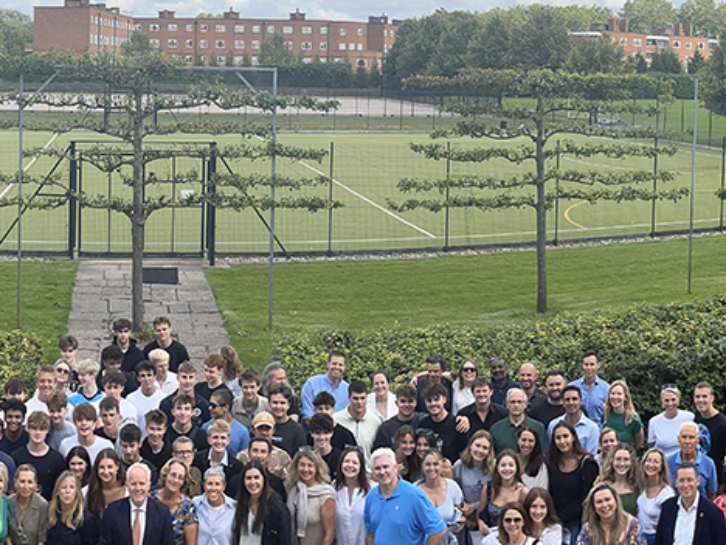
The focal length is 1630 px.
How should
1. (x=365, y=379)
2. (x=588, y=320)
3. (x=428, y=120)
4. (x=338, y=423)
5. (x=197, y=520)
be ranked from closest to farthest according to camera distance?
(x=197, y=520) < (x=338, y=423) < (x=365, y=379) < (x=588, y=320) < (x=428, y=120)

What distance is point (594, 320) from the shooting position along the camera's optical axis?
18.5m

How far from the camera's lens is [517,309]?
91.2 feet

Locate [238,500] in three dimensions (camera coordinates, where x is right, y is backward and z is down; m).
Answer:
(-0.80, -10.32, 1.45)

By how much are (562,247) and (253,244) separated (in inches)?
268

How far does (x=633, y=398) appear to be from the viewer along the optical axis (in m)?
16.1

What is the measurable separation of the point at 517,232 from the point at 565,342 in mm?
24307

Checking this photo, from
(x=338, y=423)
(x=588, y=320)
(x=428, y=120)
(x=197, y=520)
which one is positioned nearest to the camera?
(x=197, y=520)

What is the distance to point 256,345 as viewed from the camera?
23.1 m

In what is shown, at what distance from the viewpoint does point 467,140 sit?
65295 millimetres

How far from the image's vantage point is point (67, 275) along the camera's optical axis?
28983mm

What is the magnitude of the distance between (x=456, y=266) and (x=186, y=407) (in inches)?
841

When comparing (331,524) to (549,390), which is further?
(549,390)

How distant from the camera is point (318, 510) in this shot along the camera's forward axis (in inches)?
413

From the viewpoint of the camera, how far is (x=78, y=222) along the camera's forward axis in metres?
32.0

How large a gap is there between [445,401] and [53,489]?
344cm

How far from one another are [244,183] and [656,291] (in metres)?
8.01

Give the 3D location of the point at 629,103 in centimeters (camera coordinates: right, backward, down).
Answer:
(1230, -7806, -786)

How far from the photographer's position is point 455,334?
17980 millimetres

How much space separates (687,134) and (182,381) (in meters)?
62.7

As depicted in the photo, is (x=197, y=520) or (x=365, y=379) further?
(x=365, y=379)

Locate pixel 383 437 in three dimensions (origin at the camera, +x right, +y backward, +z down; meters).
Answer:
(0.15, -11.94, 1.20)

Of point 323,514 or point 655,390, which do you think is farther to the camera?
point 655,390
